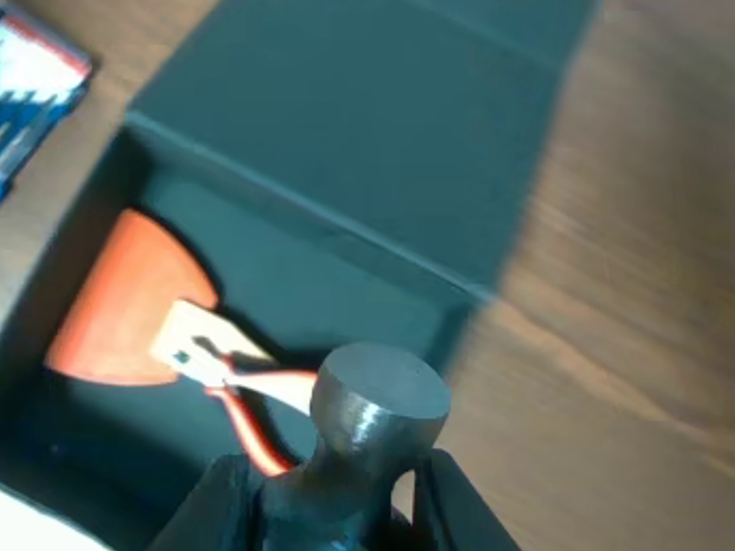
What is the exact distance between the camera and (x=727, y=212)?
439 millimetres

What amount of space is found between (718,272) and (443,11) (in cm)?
23.3

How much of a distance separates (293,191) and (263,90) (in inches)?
2.51

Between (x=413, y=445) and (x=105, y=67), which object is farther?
(x=105, y=67)

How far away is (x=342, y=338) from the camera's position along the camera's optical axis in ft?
1.332

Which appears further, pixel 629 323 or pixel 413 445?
pixel 629 323

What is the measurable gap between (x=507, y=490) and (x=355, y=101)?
238 mm

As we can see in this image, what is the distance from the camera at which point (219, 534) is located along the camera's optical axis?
0.070m

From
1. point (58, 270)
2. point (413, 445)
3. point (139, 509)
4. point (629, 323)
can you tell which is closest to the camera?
point (413, 445)

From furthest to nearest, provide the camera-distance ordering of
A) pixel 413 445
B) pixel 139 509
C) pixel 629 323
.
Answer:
pixel 629 323 > pixel 139 509 > pixel 413 445

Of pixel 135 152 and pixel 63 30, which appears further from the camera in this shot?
pixel 63 30

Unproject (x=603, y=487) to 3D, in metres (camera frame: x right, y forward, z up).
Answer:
(0.137, 0.416, -0.124)

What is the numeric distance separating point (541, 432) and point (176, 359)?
21.5 centimetres

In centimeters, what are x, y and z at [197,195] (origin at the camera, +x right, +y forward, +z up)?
(-10.1, 40.3, 4.7)

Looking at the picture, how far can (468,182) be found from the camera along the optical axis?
365 mm

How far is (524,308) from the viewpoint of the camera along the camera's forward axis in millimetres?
421

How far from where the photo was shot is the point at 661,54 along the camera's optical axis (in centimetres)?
44.3

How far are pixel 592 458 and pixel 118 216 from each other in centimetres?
30.7

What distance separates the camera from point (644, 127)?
43.8 cm

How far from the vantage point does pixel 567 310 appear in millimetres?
423

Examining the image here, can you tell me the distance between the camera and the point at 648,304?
0.429 meters

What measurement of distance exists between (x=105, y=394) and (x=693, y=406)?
34.5 centimetres

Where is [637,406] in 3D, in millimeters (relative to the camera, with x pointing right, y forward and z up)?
(159, 423, -78)
